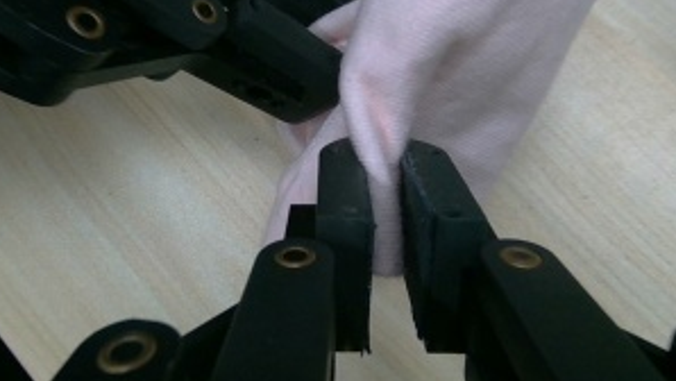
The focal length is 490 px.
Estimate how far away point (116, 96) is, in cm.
15.0
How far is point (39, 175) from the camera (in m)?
0.150
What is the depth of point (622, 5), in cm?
13.8
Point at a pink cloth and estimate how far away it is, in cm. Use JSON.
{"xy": [454, 35], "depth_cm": 7.6}
